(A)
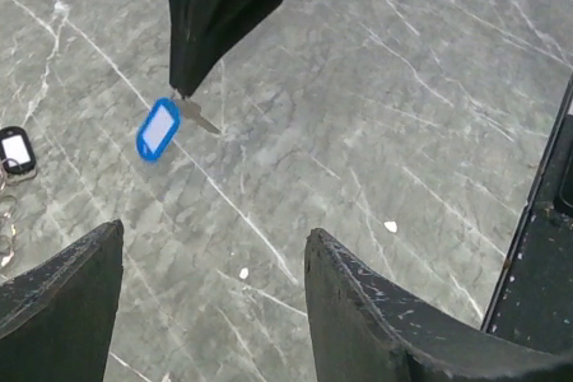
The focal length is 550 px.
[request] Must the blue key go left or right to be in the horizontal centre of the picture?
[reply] right
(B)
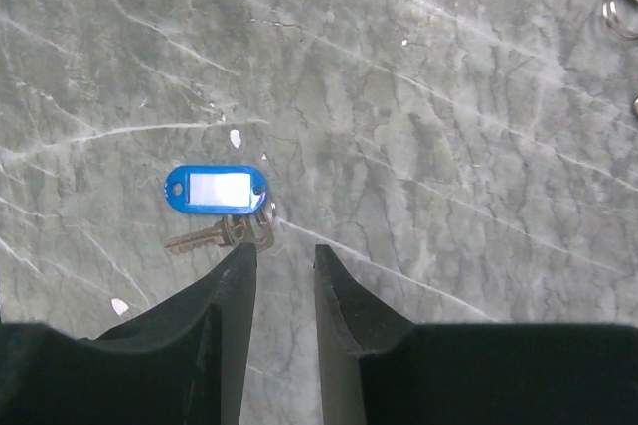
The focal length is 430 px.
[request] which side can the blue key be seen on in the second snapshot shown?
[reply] left
